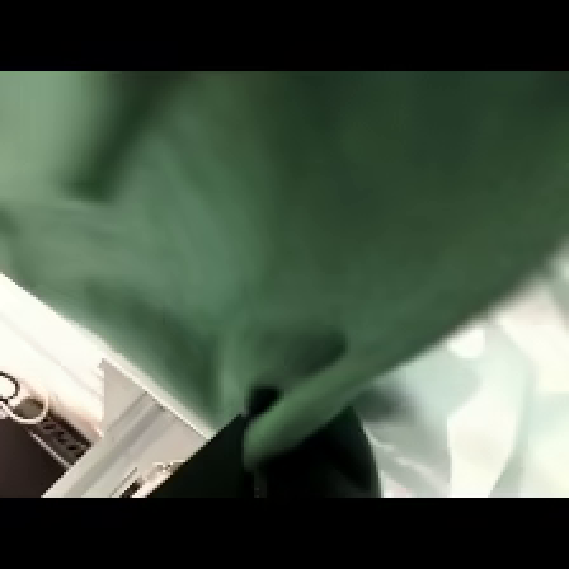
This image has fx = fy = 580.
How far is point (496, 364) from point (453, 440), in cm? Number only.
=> 4.8
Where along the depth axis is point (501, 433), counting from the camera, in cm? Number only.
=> 16.1
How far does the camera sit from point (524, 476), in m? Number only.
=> 0.169
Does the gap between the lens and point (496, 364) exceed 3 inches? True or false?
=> true
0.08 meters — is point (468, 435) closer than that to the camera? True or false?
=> false
